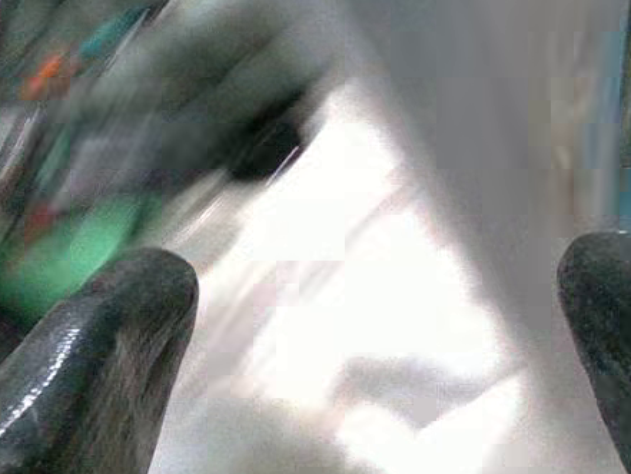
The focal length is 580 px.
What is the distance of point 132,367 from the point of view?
75 mm

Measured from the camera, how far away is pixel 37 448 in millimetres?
59

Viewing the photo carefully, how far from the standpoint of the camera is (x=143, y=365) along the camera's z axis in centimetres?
7.9

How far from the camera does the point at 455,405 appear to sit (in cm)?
84.4

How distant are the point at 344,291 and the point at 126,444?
3.226 feet

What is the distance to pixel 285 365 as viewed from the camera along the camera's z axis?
39.22 inches

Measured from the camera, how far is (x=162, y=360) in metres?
0.09

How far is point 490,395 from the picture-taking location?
2.685 feet

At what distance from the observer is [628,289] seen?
0.08 m

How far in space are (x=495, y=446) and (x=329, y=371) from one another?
0.31m

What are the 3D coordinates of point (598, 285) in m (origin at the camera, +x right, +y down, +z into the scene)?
(0.042, 0.007, 0.084)

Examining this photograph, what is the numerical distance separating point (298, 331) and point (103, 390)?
96.2 cm

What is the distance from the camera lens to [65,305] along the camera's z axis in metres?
0.08

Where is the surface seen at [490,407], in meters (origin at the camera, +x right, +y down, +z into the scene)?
(0.248, 0.242, 0.813)

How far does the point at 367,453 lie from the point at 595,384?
84.8 cm

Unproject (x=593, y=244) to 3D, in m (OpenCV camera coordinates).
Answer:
(0.044, 0.001, 0.090)
